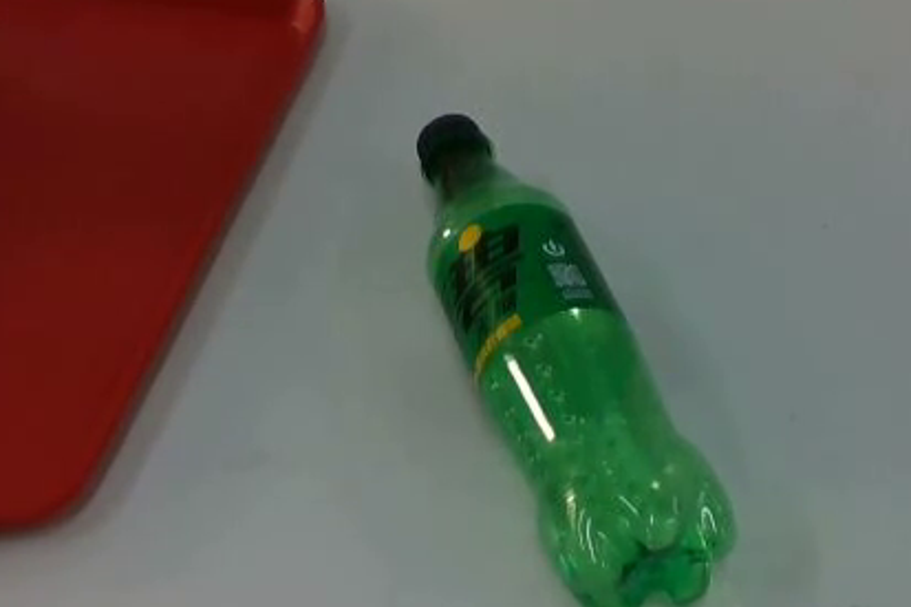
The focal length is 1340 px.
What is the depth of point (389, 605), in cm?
46.1
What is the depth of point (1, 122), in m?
0.632
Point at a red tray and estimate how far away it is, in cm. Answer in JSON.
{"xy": [65, 87], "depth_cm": 65.0}
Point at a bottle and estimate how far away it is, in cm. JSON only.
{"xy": [634, 506], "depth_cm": 43.8}
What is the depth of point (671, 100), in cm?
64.5
